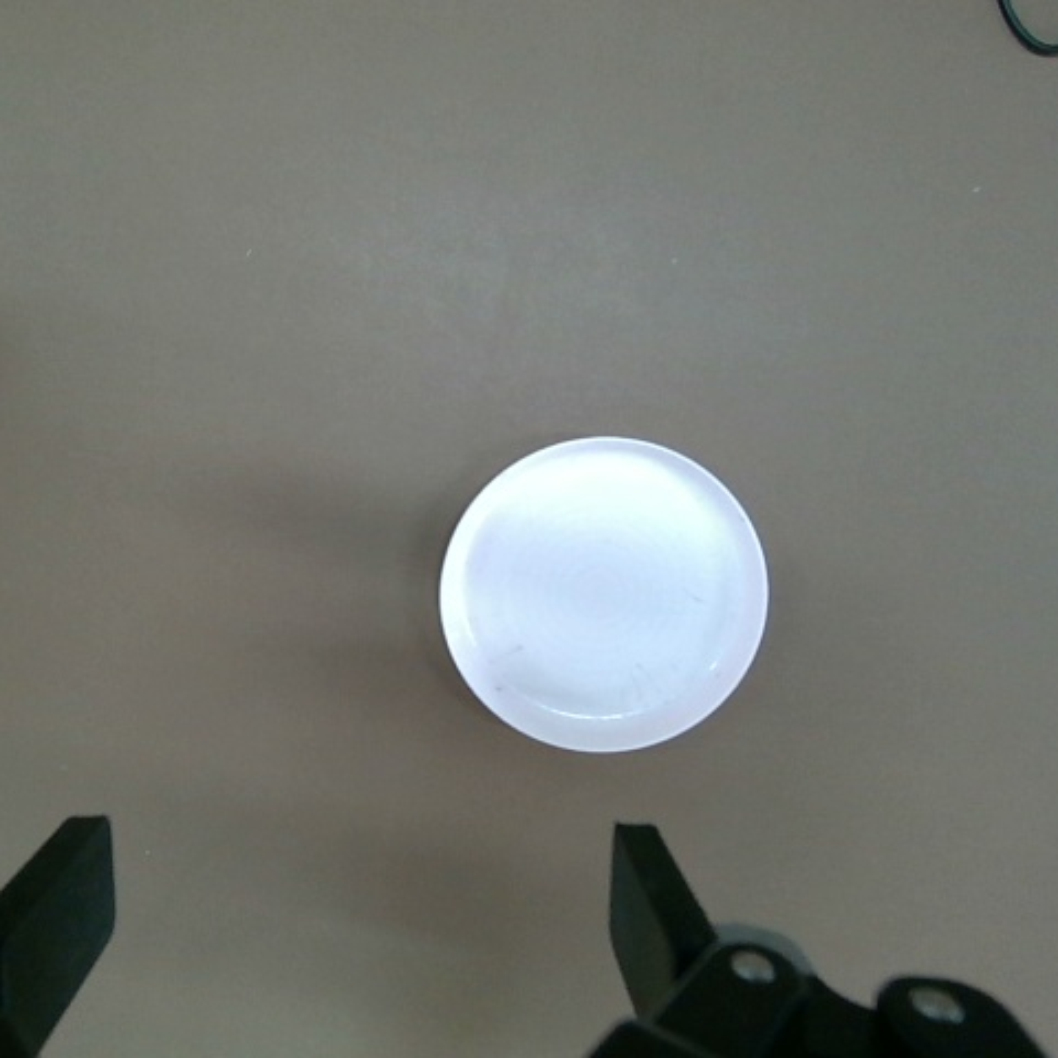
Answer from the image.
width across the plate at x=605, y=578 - 0.19 meters
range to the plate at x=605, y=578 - 0.50 meters
